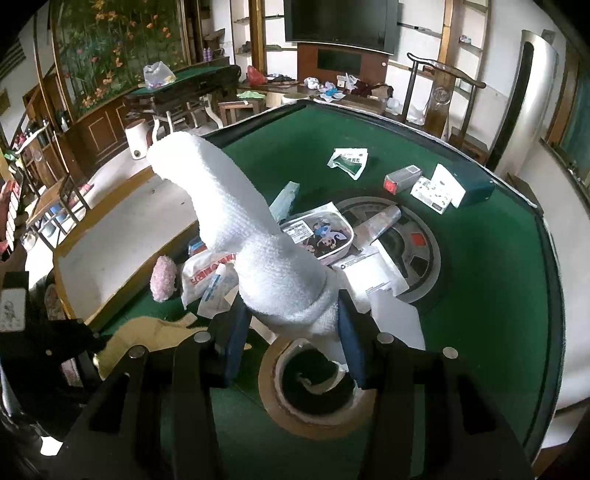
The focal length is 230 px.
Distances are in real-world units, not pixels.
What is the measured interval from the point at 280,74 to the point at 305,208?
2892 millimetres

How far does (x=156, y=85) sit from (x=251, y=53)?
1628 mm

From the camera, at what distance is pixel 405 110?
3.505ft

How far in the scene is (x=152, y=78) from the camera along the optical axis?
1.233 meters

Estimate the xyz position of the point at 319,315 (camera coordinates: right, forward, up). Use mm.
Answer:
(12, 100, -34)

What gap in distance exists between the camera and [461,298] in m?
0.248

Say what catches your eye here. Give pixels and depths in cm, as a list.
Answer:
- white towel (236, 221): 8.6 cm

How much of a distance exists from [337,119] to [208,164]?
621 millimetres

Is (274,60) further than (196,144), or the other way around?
(274,60)

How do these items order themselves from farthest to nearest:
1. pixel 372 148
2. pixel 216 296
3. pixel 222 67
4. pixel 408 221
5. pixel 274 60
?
pixel 274 60 > pixel 222 67 > pixel 372 148 > pixel 408 221 > pixel 216 296

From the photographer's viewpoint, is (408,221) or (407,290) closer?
(407,290)

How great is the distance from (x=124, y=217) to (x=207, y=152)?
14.41 inches

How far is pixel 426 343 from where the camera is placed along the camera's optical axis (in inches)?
8.55

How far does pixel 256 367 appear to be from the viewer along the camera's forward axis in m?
0.211

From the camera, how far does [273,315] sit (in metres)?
0.099

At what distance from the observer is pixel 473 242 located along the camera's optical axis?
12.15 inches

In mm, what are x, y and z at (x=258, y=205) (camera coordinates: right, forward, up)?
(-14, 93, 15)

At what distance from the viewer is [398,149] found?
485 mm
